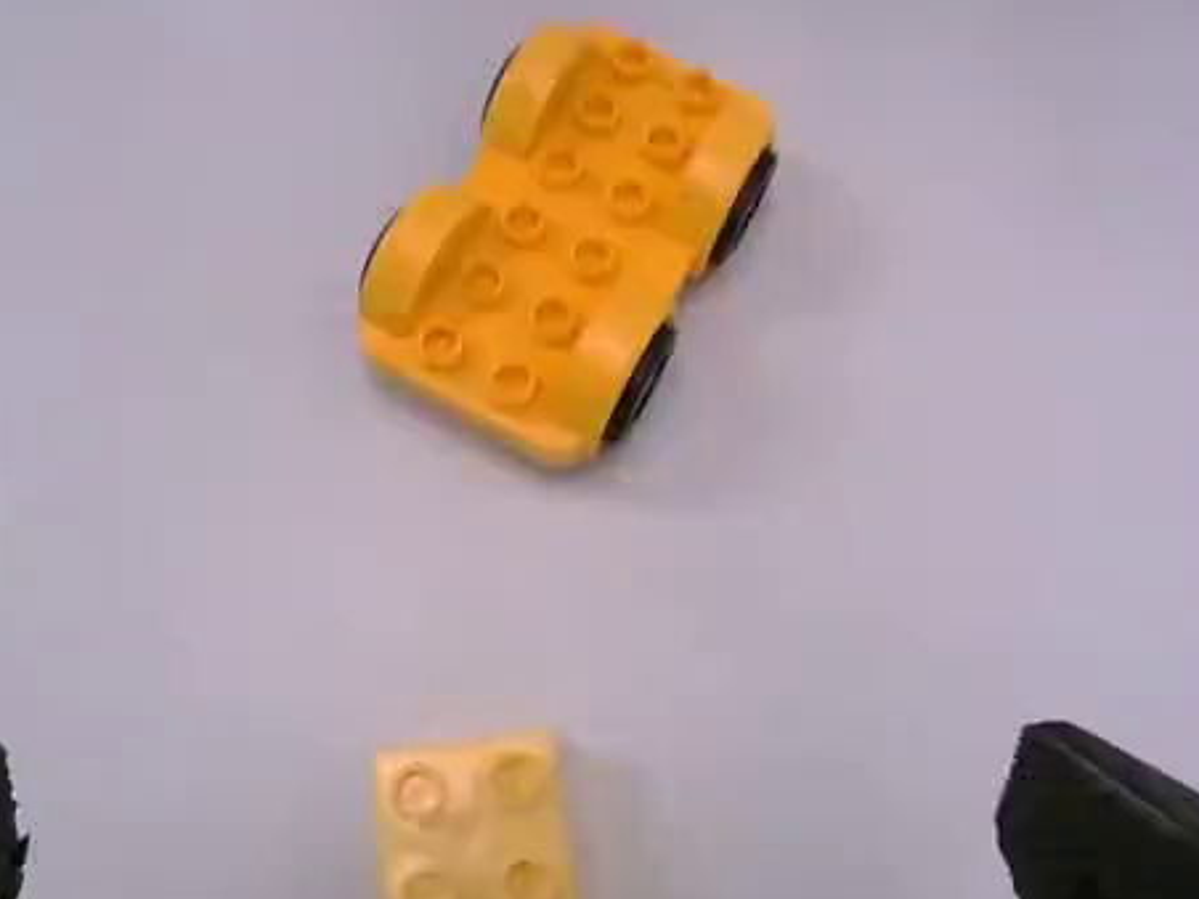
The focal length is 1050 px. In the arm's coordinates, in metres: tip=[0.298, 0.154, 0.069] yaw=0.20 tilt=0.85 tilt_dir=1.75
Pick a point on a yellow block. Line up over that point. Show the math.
Yellow block: at (484, 889)
Where the gripper would land: (505, 815)
Error right in the picture ≈ -0.003 m
Error up in the picture ≈ -0.012 m
Picture right, in the arm's axes = (cos(yaw), sin(yaw)) = (cos(0.20), sin(0.20)) = (0.980, 0.199)
Picture up, in the arm's axes = (-sin(yaw), cos(yaw)) = (-0.199, 0.980)
Move = error right × picture right + error up × picture up = -0.003 × (0.980, 0.199) + (-0.012) × (-0.199, 0.980) = (-0.001, -0.012) m
Target = tip + move = (0.298, 0.154) + (-0.001, -0.012) = (0.297, 0.142) m
Length of the move = √((-0.001)² + (-0.012)²) = 0.012 m
Lined up already (within 0.02 m)? 0.012 < 0.02, so yes
